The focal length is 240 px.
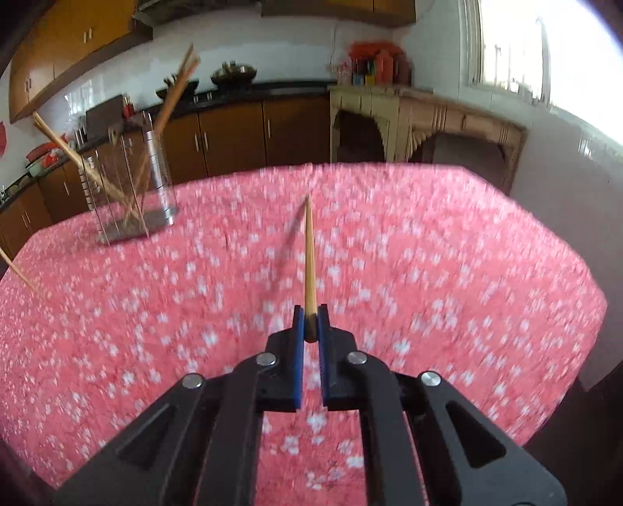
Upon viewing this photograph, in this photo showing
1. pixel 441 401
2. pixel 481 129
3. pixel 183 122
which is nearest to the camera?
pixel 441 401

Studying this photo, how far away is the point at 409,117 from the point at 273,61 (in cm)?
141.2

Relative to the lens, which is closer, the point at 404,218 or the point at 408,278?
the point at 408,278

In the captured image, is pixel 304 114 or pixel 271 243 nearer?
pixel 271 243

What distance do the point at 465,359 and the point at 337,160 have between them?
48.43 inches

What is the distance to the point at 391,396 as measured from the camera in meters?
0.059

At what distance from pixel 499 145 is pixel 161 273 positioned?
4.408 feet

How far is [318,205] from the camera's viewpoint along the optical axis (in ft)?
1.036

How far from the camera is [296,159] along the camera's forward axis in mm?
1403

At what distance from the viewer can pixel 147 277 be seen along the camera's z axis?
0.677 ft

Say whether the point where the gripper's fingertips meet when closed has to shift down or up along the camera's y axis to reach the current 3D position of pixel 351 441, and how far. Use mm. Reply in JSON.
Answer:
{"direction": "down", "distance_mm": 72}

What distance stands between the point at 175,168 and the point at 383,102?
119.8 centimetres

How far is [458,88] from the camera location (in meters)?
1.001

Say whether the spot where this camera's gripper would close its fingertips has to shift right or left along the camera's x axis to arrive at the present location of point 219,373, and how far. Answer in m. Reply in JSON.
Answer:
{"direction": "left", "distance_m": 0.062}

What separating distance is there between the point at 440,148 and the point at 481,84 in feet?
1.938

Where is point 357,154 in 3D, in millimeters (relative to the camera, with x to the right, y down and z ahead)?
(229, -492, 1095)

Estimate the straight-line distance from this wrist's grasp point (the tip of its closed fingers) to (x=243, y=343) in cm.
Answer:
6.3

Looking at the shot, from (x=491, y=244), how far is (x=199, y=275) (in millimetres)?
347

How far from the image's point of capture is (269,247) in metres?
0.244

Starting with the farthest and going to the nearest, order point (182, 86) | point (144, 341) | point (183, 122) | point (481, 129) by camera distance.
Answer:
point (183, 122) > point (481, 129) > point (182, 86) > point (144, 341)

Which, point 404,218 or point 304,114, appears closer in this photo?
point 404,218

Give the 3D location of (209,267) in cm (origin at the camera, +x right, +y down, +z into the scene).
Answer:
(-9.8, 1.4, 21.9)

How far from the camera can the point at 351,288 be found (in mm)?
200

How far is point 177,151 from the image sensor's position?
1.159 meters

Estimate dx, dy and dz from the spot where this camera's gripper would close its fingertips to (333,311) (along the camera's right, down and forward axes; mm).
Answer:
(17, 8, 51)

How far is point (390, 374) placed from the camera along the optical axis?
0.068 m

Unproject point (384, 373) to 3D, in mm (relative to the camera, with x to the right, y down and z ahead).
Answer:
(24, 39, 69)
